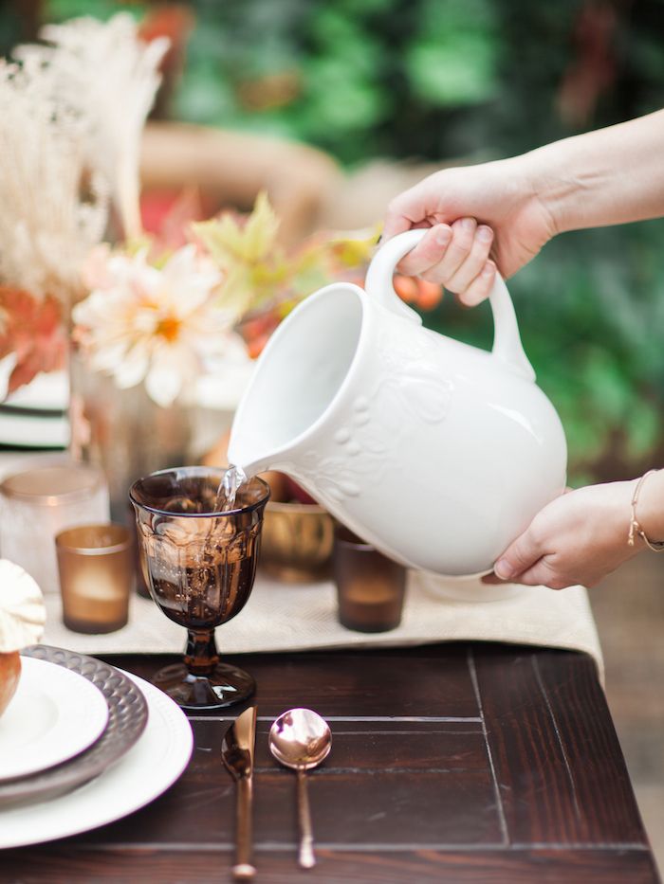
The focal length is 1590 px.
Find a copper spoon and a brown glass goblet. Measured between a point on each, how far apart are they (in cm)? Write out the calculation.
Copper spoon: at (301, 756), depth: about 99.3 cm
Brown glass goblet: at (199, 572), depth: about 103.9 cm
Offset across the image: about 13.0 cm
Depth offset = 103.9 - 99.3 = 4.6 cm
Distance = sqrt(offset across the image^2 + depth offset^2) = sqrt(13.0^2 + 4.6^2) = 13.8 cm
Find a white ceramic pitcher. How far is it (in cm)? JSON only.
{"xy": [405, 423], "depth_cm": 104.2}
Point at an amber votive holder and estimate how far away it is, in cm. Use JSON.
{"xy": [95, 576], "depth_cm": 115.9}
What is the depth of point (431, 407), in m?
1.048
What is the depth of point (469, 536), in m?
1.077
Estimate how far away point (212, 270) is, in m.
1.231
